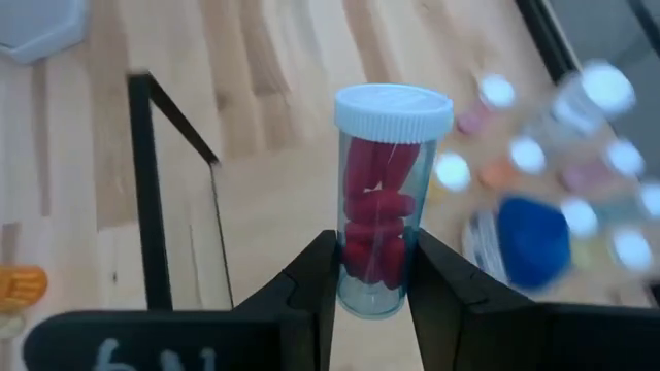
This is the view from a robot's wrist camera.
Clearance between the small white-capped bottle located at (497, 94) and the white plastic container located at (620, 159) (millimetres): 81
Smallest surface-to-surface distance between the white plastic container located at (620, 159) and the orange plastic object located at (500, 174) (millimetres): 40
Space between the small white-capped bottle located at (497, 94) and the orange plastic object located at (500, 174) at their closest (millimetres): 34
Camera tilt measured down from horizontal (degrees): 74
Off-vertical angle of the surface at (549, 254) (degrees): 84
